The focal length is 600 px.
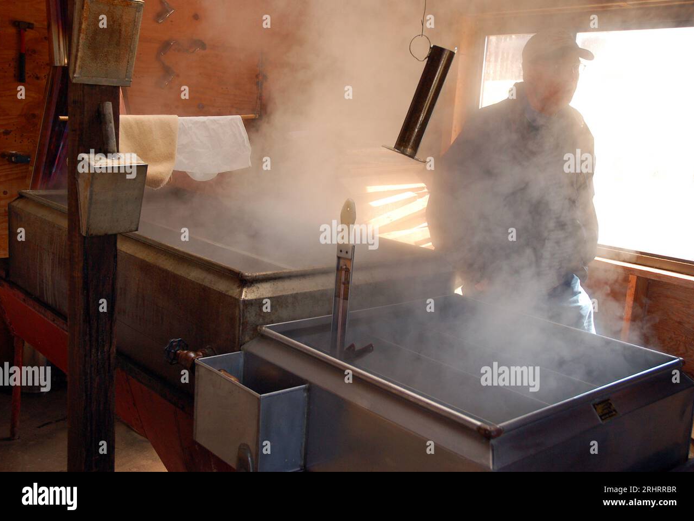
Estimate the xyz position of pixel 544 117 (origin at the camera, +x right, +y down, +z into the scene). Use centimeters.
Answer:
(84, -61, 258)

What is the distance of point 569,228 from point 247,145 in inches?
65.1

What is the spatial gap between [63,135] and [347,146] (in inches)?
69.7

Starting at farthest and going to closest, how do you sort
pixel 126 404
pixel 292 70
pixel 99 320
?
pixel 292 70 → pixel 126 404 → pixel 99 320

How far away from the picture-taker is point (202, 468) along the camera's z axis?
1770mm

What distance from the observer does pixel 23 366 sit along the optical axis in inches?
156

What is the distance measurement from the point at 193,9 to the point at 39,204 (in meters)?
2.10

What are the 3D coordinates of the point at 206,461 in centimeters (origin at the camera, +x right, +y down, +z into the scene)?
(-40, 58, 174)

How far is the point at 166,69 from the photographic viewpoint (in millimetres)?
4137

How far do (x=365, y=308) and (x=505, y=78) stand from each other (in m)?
3.39

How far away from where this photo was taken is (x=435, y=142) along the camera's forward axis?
16.9 feet

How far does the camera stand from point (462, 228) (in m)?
2.62

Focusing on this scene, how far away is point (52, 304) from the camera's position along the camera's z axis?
2.64 meters

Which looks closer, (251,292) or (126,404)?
(251,292)

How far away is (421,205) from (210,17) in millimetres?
2027

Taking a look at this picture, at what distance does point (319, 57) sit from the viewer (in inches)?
142

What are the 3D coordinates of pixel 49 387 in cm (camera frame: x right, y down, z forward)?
(-206, 88, 419)

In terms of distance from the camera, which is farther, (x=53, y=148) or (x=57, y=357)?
(x=53, y=148)

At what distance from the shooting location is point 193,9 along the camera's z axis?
419 centimetres

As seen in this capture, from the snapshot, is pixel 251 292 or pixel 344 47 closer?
pixel 251 292

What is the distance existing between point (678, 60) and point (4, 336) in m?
4.74

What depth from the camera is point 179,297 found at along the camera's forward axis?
1.88 meters

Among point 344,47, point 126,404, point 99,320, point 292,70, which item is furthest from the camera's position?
point 292,70
